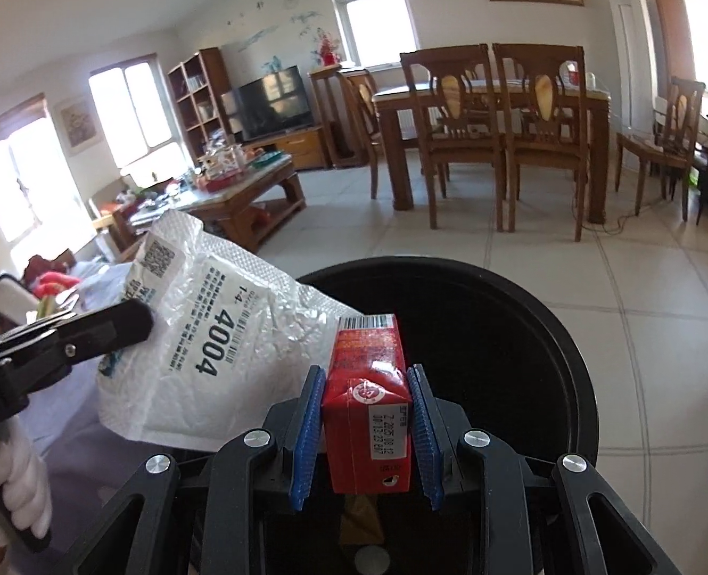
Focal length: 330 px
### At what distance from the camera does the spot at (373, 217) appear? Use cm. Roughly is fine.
212 centimetres

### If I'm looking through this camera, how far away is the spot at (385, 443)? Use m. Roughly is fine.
0.10 metres

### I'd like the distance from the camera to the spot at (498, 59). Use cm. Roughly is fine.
109 centimetres

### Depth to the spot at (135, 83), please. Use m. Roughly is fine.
3.03 metres

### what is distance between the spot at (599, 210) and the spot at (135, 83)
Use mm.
5115 millimetres

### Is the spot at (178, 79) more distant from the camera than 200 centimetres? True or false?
true

